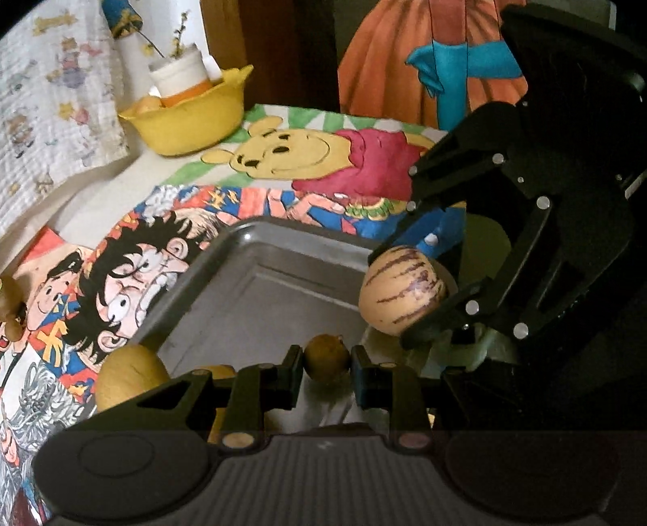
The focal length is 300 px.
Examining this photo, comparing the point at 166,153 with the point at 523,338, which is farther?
the point at 166,153

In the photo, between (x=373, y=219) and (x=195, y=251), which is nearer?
(x=373, y=219)

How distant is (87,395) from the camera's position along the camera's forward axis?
0.566 feet

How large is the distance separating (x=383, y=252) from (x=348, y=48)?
609mm

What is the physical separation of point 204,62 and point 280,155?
0.819 ft

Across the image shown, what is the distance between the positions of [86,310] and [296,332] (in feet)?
0.719

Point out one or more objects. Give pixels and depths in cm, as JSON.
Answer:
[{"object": "yellow-brown round fruit", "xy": [132, 376], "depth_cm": 13.4}, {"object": "worktop", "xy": [97, 202], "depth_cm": 35.3}, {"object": "cartoon-printed mat", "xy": [121, 259], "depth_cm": 26.2}, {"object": "rectangular grey metal tray", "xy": [259, 283], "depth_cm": 23.4}, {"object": "yellow plastic bowl", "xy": [190, 121], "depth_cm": 34.0}, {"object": "small round brown fruit", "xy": [326, 360], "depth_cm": 15.0}]

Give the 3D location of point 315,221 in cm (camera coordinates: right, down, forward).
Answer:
(-1.0, -5.1, 25.9)

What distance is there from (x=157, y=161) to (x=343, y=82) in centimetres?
46.3

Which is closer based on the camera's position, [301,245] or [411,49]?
[301,245]

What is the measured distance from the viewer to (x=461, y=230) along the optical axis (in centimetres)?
22.4

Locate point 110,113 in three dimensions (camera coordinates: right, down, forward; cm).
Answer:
(-32.6, -25.1, 31.1)

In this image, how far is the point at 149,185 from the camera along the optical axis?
36.0 cm

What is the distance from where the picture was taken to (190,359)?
193mm

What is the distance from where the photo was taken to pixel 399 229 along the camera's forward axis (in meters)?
0.182

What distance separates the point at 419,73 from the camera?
0.514m

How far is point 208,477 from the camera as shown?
44 millimetres

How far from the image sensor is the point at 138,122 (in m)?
0.321
